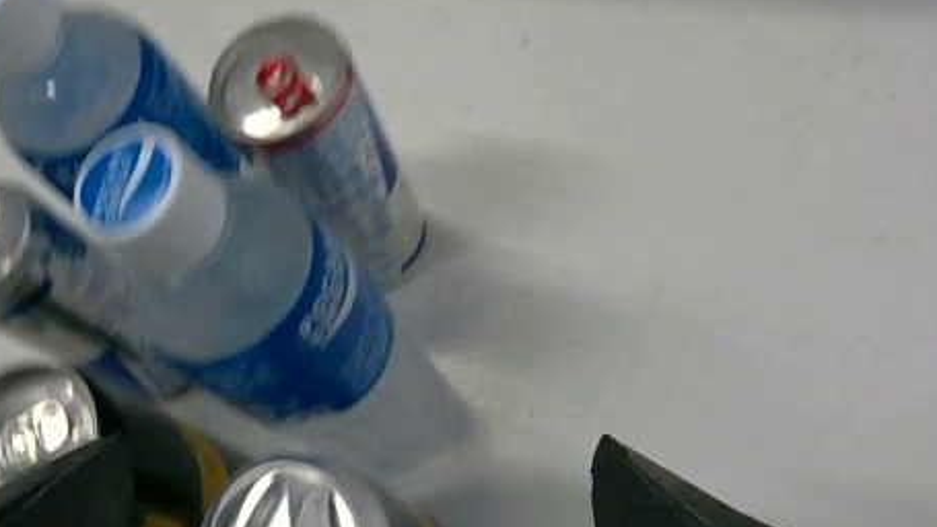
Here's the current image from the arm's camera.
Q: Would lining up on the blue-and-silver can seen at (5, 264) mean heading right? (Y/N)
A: N
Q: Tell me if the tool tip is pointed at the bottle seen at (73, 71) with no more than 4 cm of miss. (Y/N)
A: N
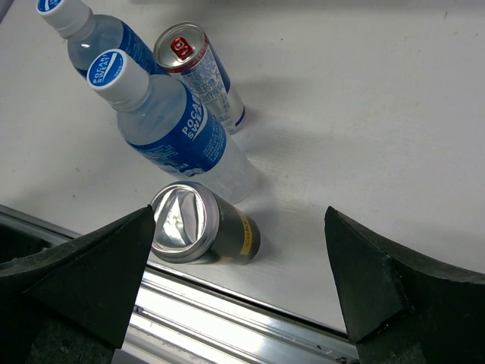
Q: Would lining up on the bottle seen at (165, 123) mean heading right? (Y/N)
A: N
